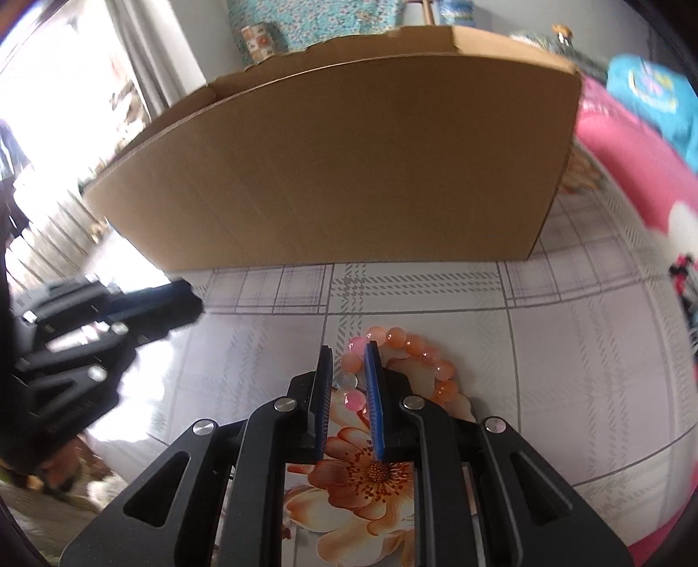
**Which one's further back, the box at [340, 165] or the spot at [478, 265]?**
spot at [478, 265]

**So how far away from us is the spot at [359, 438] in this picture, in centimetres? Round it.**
11

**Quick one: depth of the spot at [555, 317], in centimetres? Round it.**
11

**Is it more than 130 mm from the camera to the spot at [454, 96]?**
no

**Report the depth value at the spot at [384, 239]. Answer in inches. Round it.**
5

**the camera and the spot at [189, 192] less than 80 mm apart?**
no

